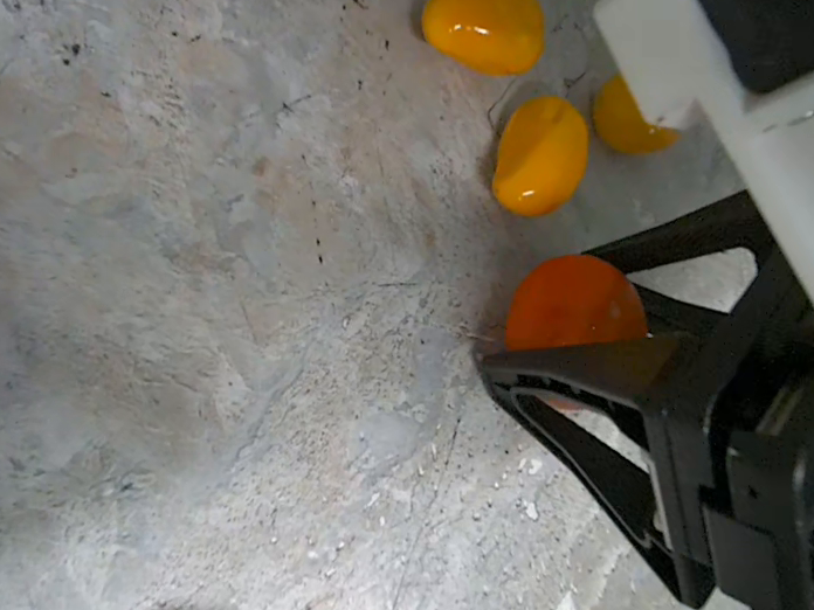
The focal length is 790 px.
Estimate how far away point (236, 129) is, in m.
0.20
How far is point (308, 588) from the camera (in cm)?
20.2
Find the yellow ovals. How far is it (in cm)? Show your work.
Position in the image: (537, 154)
Opposite edges: (532, 216), (553, 97)
Size in the image = √((553 − 532)² + (216 − 97)²) = 121 px
True size ≈ 3.5 cm
Distance from the camera = focal length × true size / size in the image = 790 × 3.5 / 121 = 22.9 cm
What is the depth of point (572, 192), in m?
0.26
